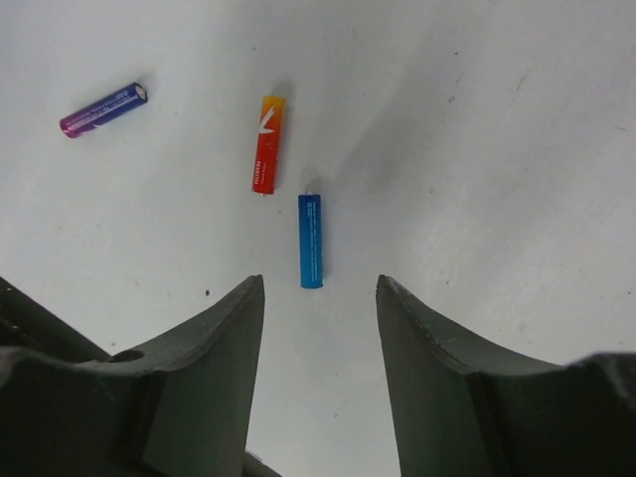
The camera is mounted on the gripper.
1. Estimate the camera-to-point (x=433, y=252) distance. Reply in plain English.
Maybe 178mm.
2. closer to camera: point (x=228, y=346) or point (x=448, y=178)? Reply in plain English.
Going with point (x=228, y=346).
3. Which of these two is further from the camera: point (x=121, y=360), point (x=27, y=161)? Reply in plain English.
That's point (x=27, y=161).
